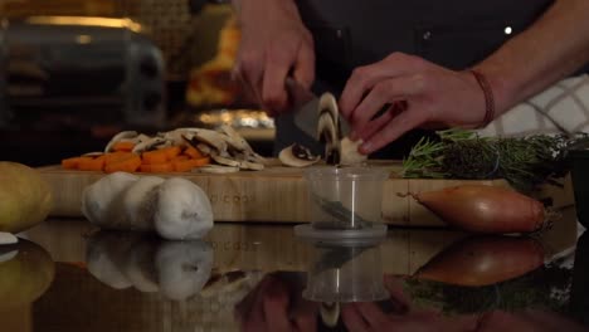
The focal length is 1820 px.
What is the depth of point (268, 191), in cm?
174.4
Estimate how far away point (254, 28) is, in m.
2.08
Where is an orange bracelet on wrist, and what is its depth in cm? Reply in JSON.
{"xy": [487, 98], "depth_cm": 197.5}
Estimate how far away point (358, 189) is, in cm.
157.3
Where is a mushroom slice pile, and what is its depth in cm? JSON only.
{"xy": [201, 141], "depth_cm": 187.9}
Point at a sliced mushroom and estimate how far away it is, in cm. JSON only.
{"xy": [329, 127], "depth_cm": 189.0}
